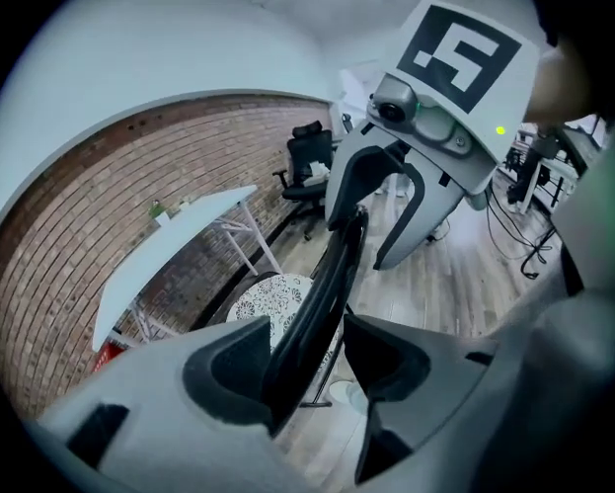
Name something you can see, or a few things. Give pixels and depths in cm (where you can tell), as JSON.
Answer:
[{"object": "white desk", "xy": [179, 234], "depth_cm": 43.4}, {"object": "black swivel chair", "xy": [306, 162]}, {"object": "red brick wall", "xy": [79, 258]}]

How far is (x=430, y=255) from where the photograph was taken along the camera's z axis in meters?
0.959

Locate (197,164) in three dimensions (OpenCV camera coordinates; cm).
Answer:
(-75.5, -56.4, 80.9)

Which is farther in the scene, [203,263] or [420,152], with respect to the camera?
[203,263]

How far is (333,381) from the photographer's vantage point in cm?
58.4

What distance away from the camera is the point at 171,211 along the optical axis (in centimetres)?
72.3

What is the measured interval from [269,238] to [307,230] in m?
0.411

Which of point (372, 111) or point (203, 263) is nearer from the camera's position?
point (372, 111)

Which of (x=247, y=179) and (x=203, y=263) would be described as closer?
(x=203, y=263)

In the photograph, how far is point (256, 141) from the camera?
1.186 m

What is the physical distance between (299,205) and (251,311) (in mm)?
1638

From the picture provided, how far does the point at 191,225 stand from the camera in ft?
1.506

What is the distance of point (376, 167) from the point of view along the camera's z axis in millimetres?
132

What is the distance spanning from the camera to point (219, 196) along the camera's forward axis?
2.182ft

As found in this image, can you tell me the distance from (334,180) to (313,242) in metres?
1.297

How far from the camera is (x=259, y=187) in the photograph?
132.2 centimetres

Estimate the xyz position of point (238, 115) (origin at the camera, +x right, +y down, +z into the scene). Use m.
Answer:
(-0.592, -1.130, 0.956)

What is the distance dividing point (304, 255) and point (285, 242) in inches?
11.88
